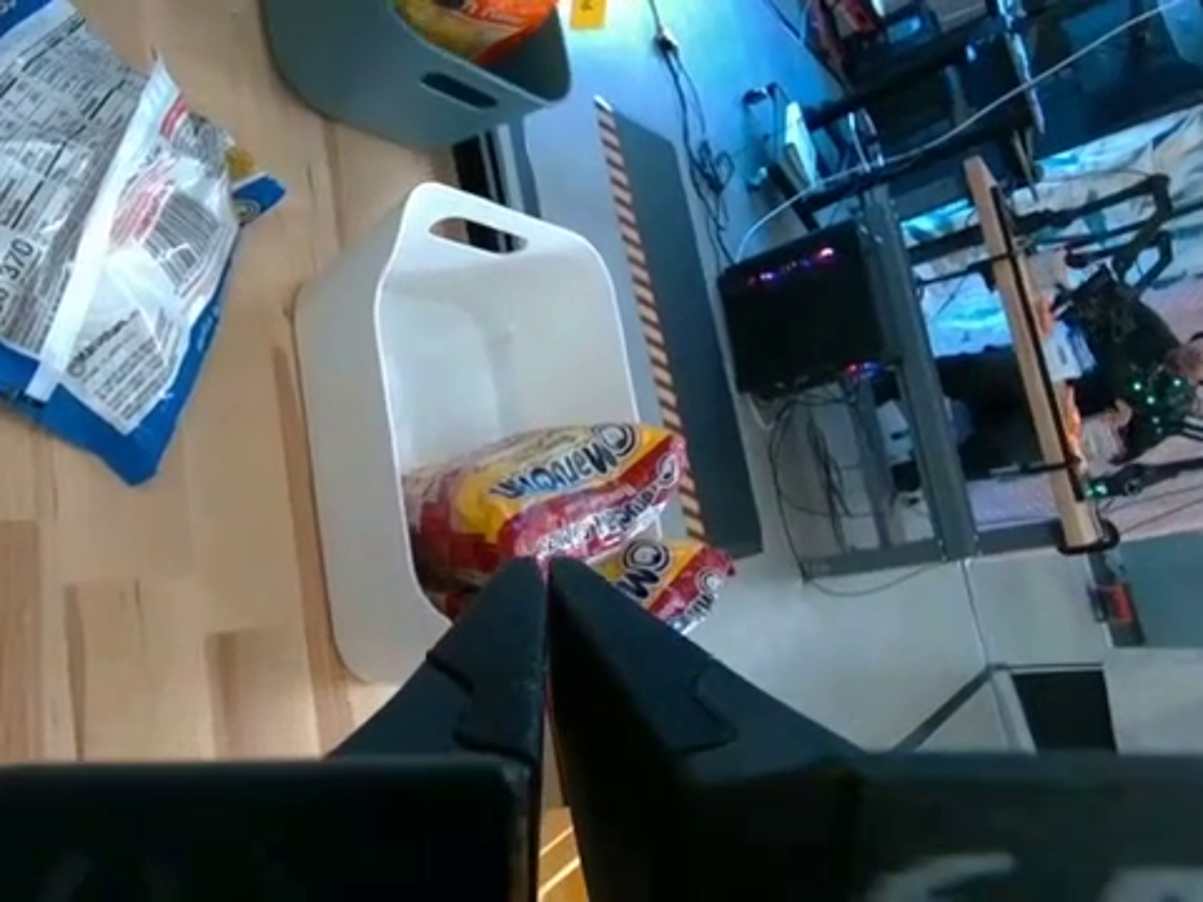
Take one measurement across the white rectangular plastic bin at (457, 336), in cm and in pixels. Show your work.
Real size: about 17.6 cm
Opposite edges: (320, 522), (575, 235)
Size in pixels = sqrt((575 - 320)^2 + (522 - 235)^2) = 384 px
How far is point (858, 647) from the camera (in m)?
3.16
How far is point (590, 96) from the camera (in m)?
2.48
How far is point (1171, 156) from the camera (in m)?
2.93
